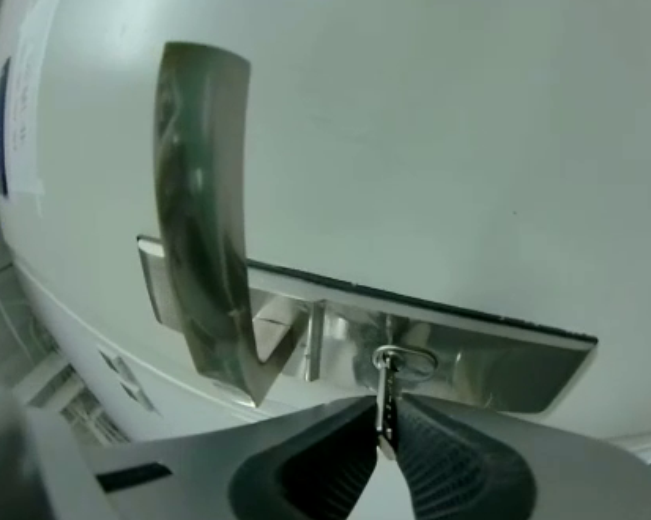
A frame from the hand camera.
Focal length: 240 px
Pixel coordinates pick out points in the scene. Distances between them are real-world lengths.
Input: Distance from the spot at column 457, row 435 to the spot at column 506, row 144?
Output: 125 mm
Input: the depth at the spot at column 338, row 122?
Output: 109 mm
Input: If I'm looking through this camera, how far away is the spot at column 456, row 240?
Output: 108 mm
Input: From this vantage point, how far off is the spot at column 457, row 435?
Output: 57 mm
Input: Estimate how far the spot at column 338, row 122 lies from the spot at column 456, row 240 in the physical scene.
Output: 83 mm
Input: At what distance from the camera does the spot at column 420, row 245 appear?
Output: 115 mm
Input: distance from camera to the spot at column 347, row 78?
Output: 101 mm
